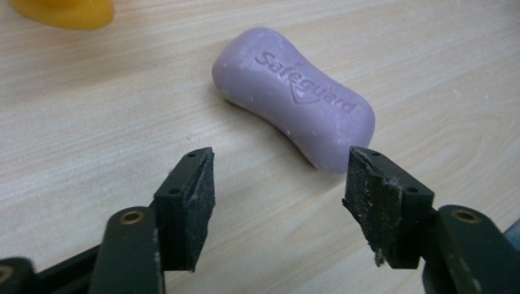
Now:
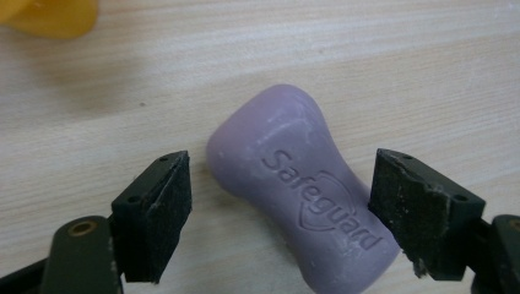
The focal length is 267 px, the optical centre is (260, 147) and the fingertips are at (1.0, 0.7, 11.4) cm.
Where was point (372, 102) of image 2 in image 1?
[320, 48]
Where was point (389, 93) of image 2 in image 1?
[330, 42]
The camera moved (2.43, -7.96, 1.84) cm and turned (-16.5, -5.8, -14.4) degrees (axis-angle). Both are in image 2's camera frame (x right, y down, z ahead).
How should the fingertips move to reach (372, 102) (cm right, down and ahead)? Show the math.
Same point in image 1: (320, 48)
Lens distortion: small
With the camera's turn undone = (320, 48) rotated by (16.5, 5.8, 14.4) degrees = (400, -31)
Shift in y = -31 - 102 = -133 px
Pixels from centre = -31 - 147 = -178 px
Depth = (focal length * move down - pixels from centre * move ahead) / shift = (267 * (-7.96) - (-178) * 1.84) / (-133) = (-2125.32 - (-327.52)) / (-133) = -1797.8 / (-133) = 13.5 cm
Right of the camera = (x - centre x) * depth / focal length = (372 - 260) * 13.5 / 267 = 5.7 cm
Down from the camera = (y - centre y) * depth / focal length = (102 - 147) * 13.5 / 267 = -2.3 cm
From the fingertips = (right, down, depth) - fingertips = (5.7, -2.3, 13.5) - (1.0, 0.7, 11.4) = (4.7, -3.0, 2.1) cm
Between the fingers? no
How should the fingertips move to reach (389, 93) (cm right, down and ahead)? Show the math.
Same point in image 1: (330, 42)
Lens distortion: small
With the camera's turn undone = (330, 42) rotated by (16.5, 5.8, 14.4) degrees = (415, -36)
Shift in y = -36 - 93 = -129 px
Pixels from centre = -36 - 147 = -183 px
Depth = (focal length * move down - pixels from centre * move ahead) / shift = (267 * (-7.96) - (-183) * 1.84) / (-129) = (-2125.32 - (-336.72)) / (-129) = -1788.6 / (-129) = 13.9 cm
Right of the camera = (x - centre x) * depth / focal length = (389 - 260) * 13.9 / 267 = 6.7 cm
Down from the camera = (y - centre y) * depth / focal length = (93 - 147) * 13.9 / 267 = -2.8 cm
From the fingertips = (right, down, depth) - fingertips = (6.7, -2.8, 13.9) - (1.0, 0.7, 11.4) = (5.7, -3.5, 2.5) cm
Between the fingers? no
